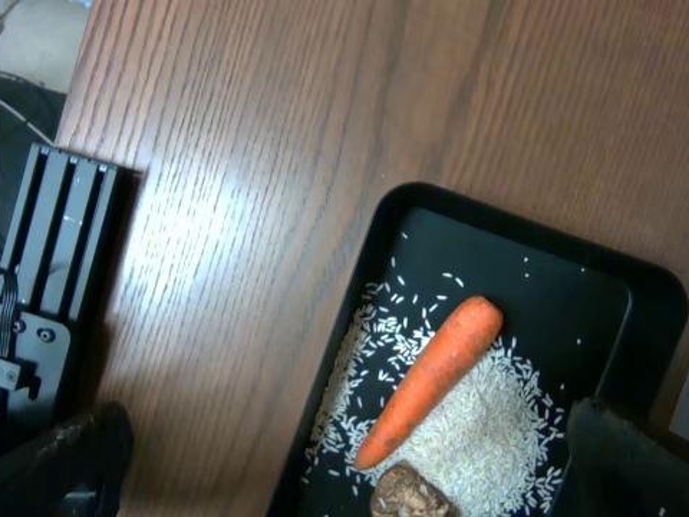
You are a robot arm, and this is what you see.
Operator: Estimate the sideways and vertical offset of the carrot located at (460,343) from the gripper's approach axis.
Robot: Right 6.5 centimetres; down 9.5 centimetres.
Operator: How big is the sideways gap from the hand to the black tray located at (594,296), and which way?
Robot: Right 15.7 centimetres.
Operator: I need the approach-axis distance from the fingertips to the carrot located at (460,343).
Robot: Around 15.6 centimetres.
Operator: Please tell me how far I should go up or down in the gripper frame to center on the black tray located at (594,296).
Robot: Down 8.0 centimetres.
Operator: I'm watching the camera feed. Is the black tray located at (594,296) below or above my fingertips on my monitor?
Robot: Above.
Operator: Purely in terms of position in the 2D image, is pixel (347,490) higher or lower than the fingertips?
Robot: Lower.
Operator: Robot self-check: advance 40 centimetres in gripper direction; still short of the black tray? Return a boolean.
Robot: False
